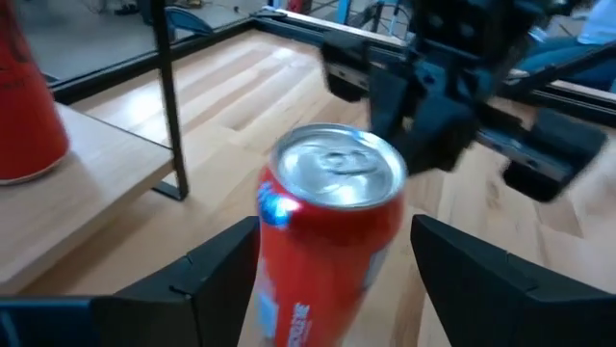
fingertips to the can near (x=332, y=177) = 2 cm.
